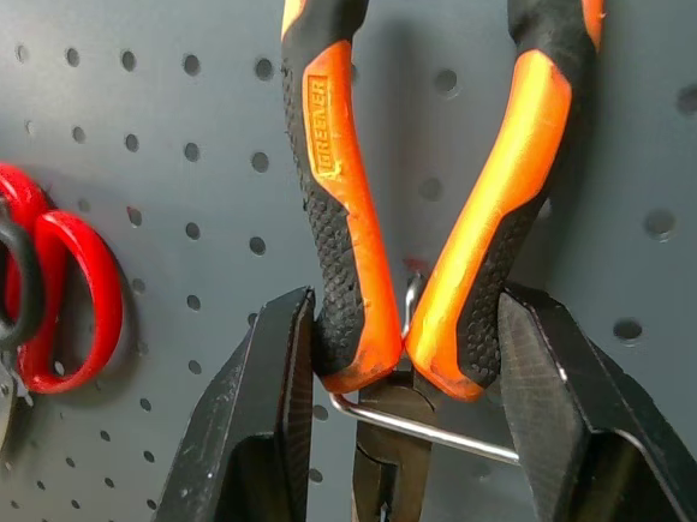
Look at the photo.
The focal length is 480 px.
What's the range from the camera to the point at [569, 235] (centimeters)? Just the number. 10.4
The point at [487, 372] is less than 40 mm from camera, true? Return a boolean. false
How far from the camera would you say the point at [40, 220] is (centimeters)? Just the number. 16.0
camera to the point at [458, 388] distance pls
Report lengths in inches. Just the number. 3.5
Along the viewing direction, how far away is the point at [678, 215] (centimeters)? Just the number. 9.6
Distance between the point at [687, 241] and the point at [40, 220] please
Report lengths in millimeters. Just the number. 187
